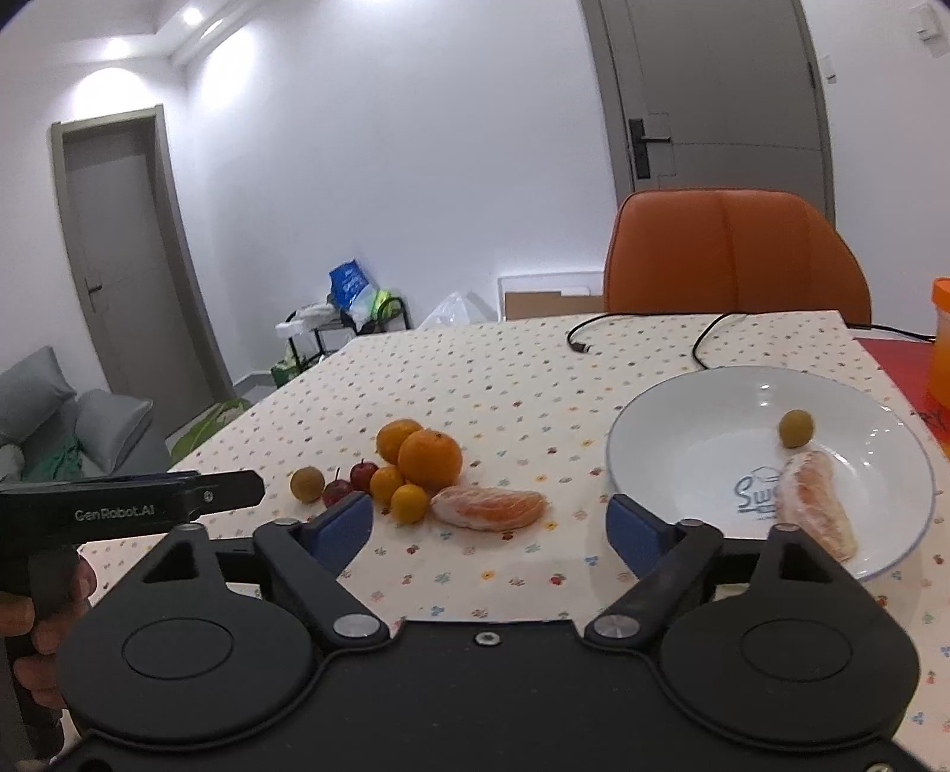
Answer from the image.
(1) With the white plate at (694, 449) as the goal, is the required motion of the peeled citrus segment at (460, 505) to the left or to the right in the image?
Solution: right
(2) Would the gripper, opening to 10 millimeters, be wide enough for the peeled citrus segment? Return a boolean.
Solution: false
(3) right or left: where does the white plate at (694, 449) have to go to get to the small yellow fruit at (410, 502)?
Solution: left
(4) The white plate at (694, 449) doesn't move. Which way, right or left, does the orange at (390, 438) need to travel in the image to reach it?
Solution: right
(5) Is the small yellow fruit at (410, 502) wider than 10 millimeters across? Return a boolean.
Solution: true
